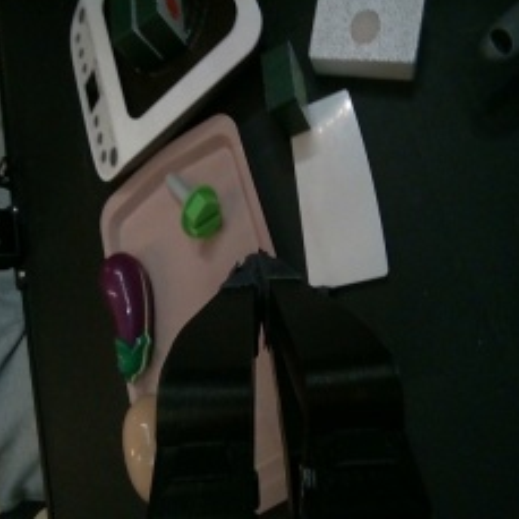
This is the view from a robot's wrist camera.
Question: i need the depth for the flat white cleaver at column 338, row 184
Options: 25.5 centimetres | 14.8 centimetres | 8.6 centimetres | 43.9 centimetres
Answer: 25.5 centimetres

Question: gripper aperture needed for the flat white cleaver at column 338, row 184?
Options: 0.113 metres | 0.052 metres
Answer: 0.052 metres

